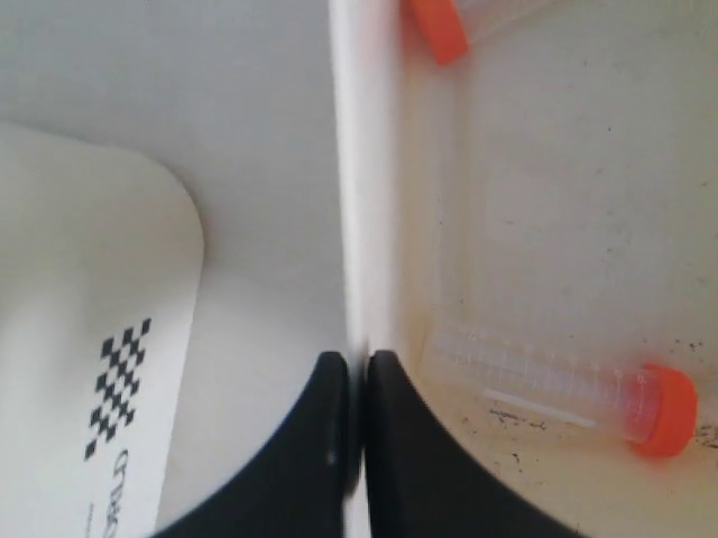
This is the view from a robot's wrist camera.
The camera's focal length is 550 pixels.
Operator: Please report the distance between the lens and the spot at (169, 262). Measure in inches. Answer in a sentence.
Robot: The estimated depth of the spot at (169, 262) from the camera is 9.6in.
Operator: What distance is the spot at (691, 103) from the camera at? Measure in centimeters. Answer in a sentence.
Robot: The z-distance from the camera to the spot at (691, 103) is 21.9cm.
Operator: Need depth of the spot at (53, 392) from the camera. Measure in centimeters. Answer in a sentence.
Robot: From the lens, the spot at (53, 392) is about 17.7cm away.
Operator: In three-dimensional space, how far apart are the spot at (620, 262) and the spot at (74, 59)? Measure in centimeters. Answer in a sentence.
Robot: The spot at (74, 59) lies at a distance from the spot at (620, 262) of about 27.1cm.
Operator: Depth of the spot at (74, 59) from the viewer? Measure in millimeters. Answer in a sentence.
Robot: Along the camera's viewing axis, the spot at (74, 59) is 274mm out.
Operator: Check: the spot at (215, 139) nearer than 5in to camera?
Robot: No.
